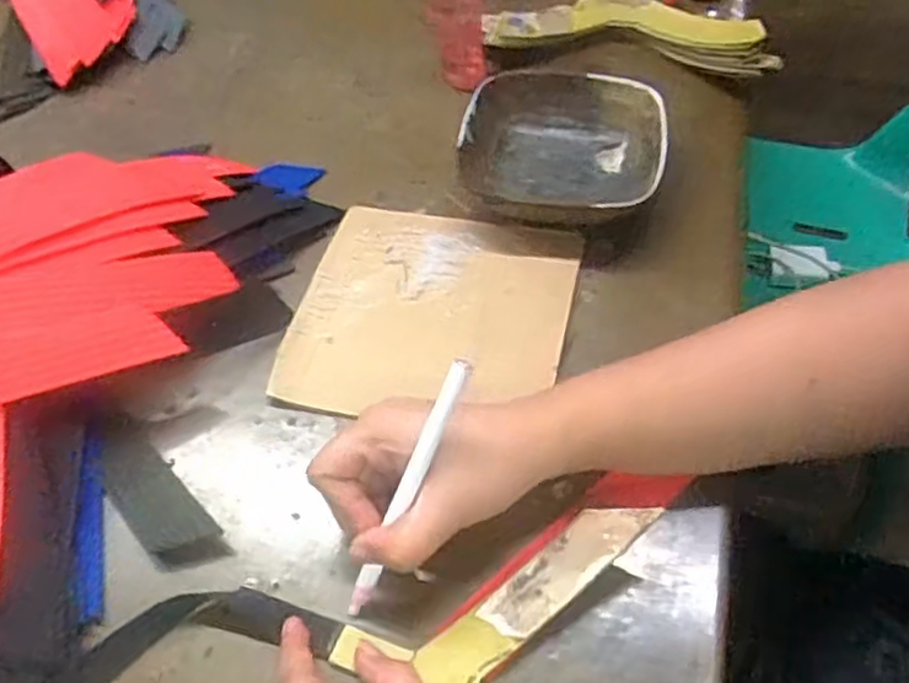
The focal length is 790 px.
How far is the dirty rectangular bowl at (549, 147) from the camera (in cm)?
52.3
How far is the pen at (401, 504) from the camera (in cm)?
35.1
